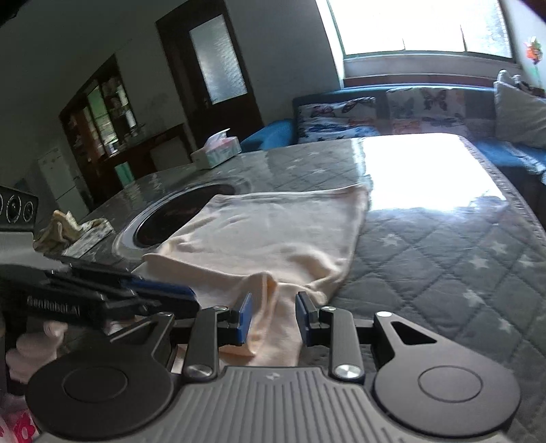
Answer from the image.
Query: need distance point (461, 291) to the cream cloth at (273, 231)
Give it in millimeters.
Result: 226 mm.
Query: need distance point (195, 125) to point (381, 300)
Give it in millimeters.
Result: 2814 mm.
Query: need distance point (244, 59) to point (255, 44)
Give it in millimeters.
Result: 176 mm.
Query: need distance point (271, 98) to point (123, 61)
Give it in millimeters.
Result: 2084 mm.
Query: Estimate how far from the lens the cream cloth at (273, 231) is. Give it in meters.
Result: 0.318 m.
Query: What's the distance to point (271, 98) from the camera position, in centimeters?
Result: 200.5 cm.
